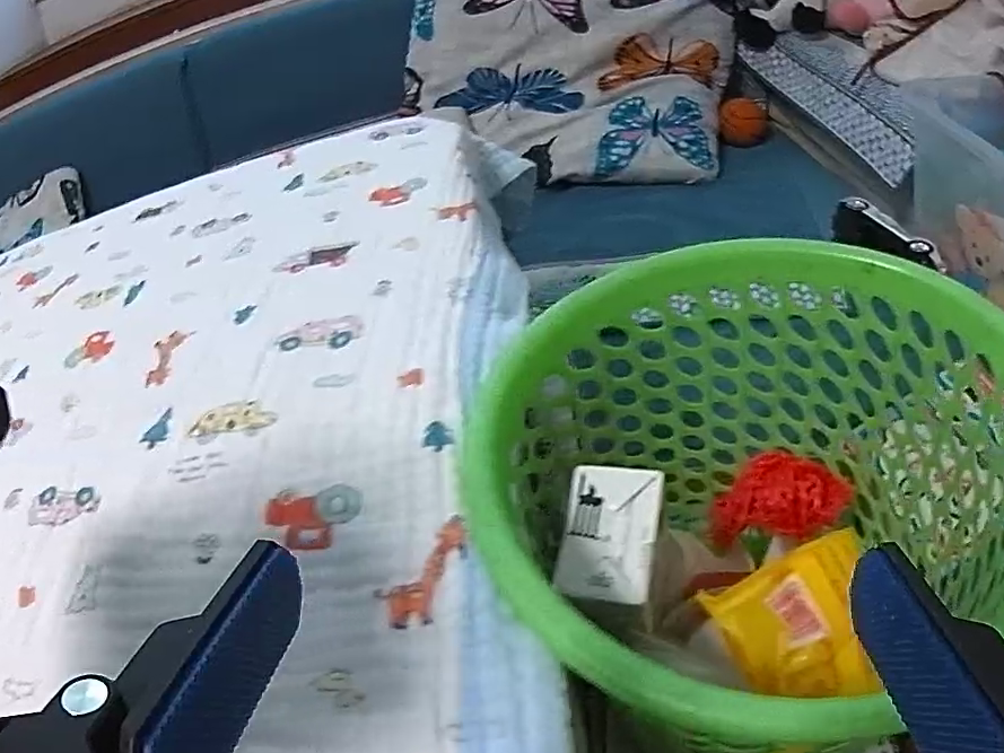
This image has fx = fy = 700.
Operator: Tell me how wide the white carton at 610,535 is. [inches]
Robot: 1.6 inches.
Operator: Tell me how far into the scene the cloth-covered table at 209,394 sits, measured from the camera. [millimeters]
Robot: 334 millimeters.
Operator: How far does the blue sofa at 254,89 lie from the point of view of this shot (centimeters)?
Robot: 118.8 centimeters.
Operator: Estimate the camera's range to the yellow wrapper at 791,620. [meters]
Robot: 0.281 meters.
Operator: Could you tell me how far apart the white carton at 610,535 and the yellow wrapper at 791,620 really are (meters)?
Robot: 0.090 meters.
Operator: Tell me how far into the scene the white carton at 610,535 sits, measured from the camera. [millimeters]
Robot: 301 millimeters.
